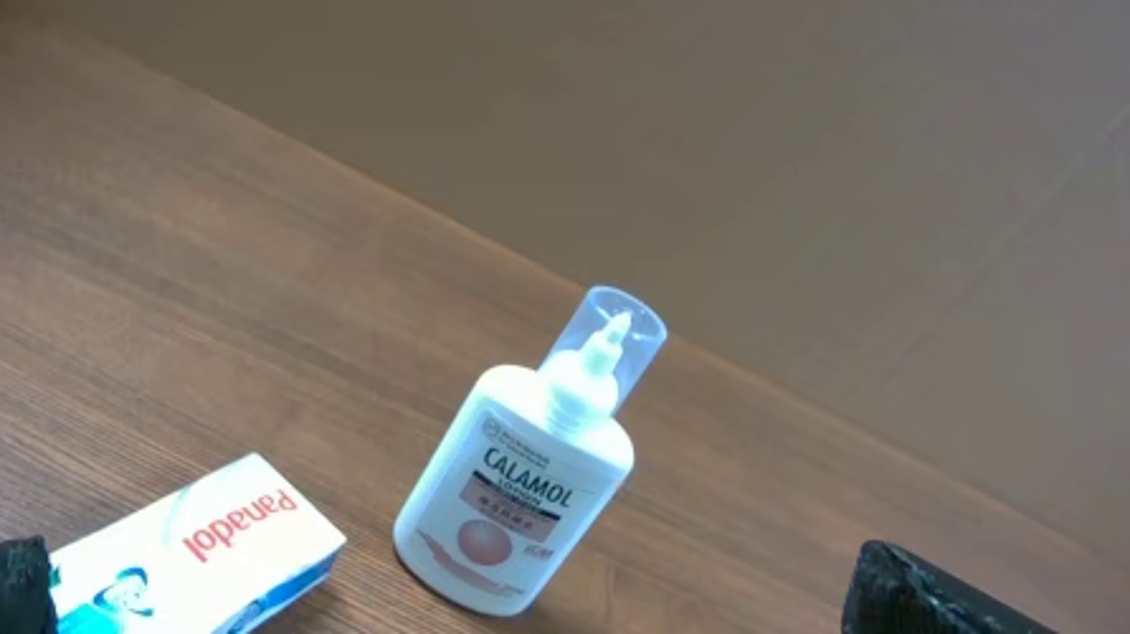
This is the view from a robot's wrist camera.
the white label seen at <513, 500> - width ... 52 mm
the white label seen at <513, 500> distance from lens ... 293 mm
